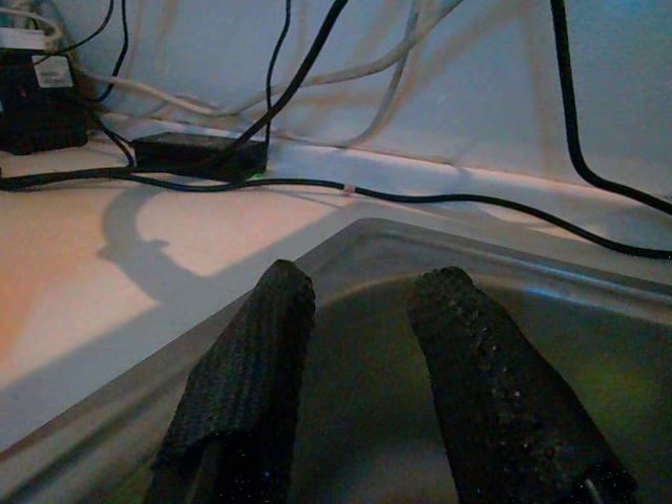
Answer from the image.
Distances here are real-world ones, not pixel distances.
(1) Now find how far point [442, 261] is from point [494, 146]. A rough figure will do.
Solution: Roughly 12cm.
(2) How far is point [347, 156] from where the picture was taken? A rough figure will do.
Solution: It's 39cm away.
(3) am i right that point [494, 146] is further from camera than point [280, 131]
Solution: nope
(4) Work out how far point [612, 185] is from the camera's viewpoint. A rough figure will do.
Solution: It's roughly 25cm from the lens.
